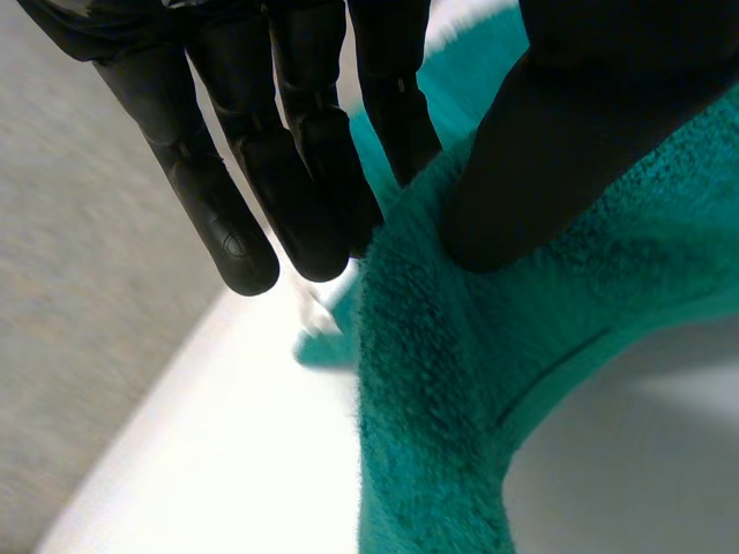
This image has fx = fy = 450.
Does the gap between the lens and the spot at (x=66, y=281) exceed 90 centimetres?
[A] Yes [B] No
[B] No
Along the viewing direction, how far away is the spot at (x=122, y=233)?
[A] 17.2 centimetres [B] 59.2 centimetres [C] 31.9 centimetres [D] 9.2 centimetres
[B] 59.2 centimetres
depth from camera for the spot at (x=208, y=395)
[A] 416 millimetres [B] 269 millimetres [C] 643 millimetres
[A] 416 millimetres
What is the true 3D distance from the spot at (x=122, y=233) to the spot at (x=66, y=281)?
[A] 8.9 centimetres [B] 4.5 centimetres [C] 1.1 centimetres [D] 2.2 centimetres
[A] 8.9 centimetres
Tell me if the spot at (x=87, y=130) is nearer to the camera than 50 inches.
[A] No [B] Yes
[B] Yes
